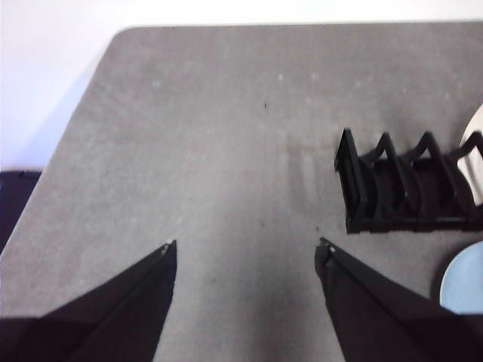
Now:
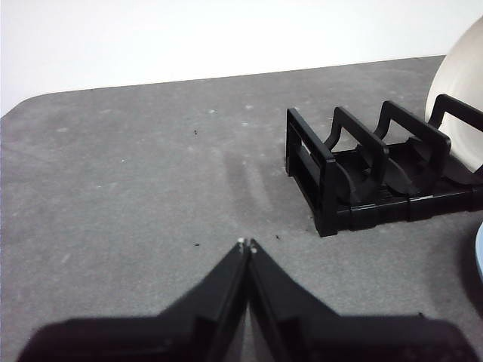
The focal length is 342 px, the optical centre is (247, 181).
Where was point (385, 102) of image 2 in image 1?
[426, 133]
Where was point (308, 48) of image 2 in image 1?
[386, 1]
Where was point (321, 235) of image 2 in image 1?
[347, 232]
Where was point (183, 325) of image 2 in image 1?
on the gripper
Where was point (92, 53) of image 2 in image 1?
out of view
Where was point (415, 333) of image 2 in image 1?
on the gripper
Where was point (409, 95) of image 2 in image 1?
[468, 83]
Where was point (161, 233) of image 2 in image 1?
[239, 210]
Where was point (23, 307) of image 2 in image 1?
hidden
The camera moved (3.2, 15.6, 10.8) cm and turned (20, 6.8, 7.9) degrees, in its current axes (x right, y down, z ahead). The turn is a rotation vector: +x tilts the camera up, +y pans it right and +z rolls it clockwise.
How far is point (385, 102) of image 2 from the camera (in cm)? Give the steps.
In image 1: (426, 133)
Lens distortion: small
With the camera's turn undone = (426, 133) rotated by (-20, -6.8, -7.9) degrees = (377, 232)
Shift in y = 232 - 102 = 130 px
Pixels from centre = 232 - 181 = 51 px
Depth = (focal length × move down - pixels from centre × move ahead) / shift = (342 × 15.6 - 51 × 10.8) / 130 = (5335.2 - 550.8) / 130 = 4784.4 / 130 = 36.8 cm
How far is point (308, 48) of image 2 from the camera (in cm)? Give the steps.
In image 1: (386, 1)
Lens distortion: small
With the camera's turn undone = (386, 1) rotated by (-20, -6.8, -7.9) degrees = (314, 126)
Shift in y = 126 - 48 = 78 px
Pixels from centre = 126 - 181 = -55 px
Depth = (focal length × move down - pixels from centre × move ahead) / shift = (342 × 15.6 - (-55) × 10.8) / 78 = (5335.2 - (-594)) / 78 = 5929.2 / 78 = 76.0 cm
